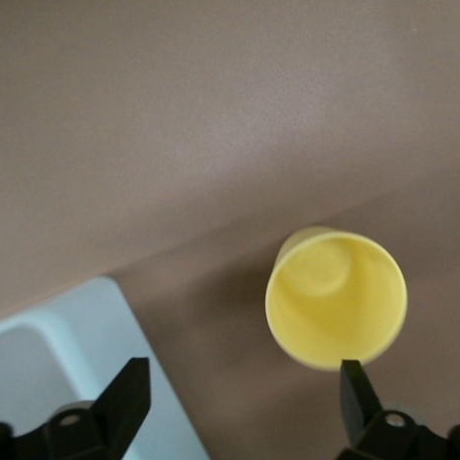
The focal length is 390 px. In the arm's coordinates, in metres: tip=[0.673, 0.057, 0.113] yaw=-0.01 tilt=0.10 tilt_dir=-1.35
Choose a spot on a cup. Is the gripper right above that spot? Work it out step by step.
Cup: pixel (337, 286)
Spot straight below the gripper: (252, 277)
Gap right in the image: about 0.063 m
Gap up in the image: about -0.008 m
Image right, in the arm's axes = (cos(yaw), sin(yaw)) = (cos(-0.01), sin(-0.01)) = (1.000, -0.010)
Image up, in the arm's axes = (-sin(yaw), cos(yaw)) = (0.010, 1.000)
Move = gap right * image right + gap up * image up = 0.063 * (1.000, -0.010) + (-0.008) * (0.010, 1.000) = (0.063, -0.009) m
Goal = tip + move = (0.673, 0.057) + (0.063, -0.009) = (0.736, 0.048) m
Distance to move = sqrt(0.063^2 + (-0.009)^2) = 0.064 m
Lined up (within 0.02 m)? 0.064 >= 0.02, so no
